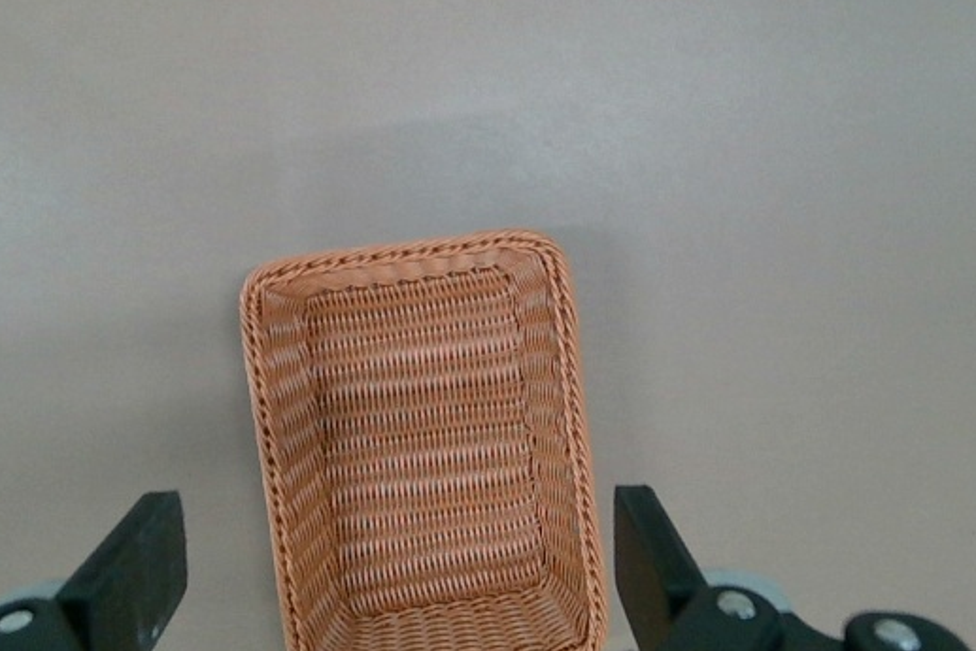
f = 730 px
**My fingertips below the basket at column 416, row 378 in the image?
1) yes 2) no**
1

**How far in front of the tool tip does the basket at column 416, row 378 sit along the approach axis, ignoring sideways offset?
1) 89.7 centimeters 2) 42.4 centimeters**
2

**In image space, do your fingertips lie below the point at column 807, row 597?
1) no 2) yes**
1

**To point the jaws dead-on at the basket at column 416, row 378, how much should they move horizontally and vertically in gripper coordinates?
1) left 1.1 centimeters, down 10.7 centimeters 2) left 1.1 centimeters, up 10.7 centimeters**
1

